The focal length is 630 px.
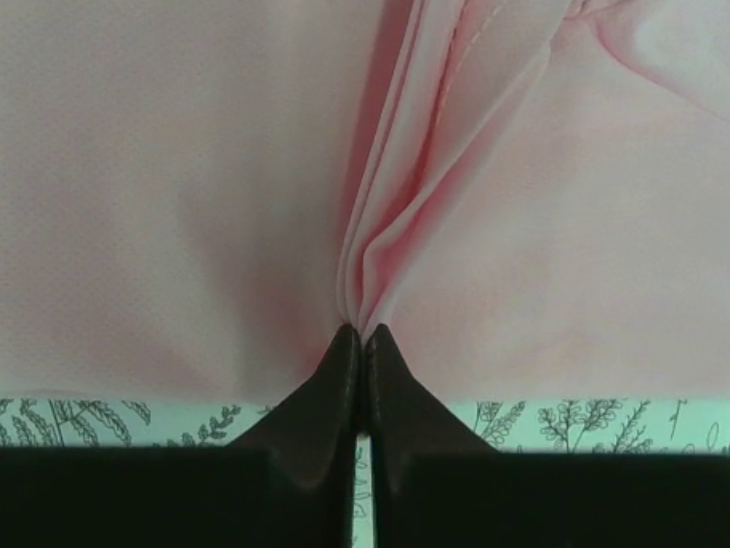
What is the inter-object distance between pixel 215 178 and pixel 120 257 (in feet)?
0.093

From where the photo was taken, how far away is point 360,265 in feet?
0.508

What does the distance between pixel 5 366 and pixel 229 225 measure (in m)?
0.061

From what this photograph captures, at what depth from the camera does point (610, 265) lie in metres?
0.184

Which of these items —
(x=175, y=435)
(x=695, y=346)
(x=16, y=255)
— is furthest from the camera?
(x=695, y=346)

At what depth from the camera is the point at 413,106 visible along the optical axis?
0.146 meters

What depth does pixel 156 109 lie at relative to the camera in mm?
139

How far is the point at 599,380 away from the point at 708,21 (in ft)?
0.359

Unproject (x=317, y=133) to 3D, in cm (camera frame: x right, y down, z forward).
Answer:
(-1.1, -3.4, 15.1)

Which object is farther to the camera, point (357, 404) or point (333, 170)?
point (333, 170)

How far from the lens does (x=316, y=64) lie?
14.6 cm

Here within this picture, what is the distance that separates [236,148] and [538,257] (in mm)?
88

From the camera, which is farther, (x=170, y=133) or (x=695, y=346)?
(x=695, y=346)

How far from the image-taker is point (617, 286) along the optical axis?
187 mm

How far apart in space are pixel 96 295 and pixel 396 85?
0.086 meters

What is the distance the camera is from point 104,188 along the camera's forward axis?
141 millimetres

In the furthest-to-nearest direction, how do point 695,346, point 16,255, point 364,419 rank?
point 695,346 > point 16,255 > point 364,419

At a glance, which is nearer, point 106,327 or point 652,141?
point 106,327

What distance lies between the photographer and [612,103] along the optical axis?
0.167 m

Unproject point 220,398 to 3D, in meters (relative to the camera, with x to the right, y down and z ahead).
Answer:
(-0.038, 0.032, 0.165)

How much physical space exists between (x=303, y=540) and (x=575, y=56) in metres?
0.143

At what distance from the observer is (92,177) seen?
5.49 inches

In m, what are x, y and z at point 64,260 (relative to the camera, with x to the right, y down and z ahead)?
(-0.068, -0.003, 0.143)
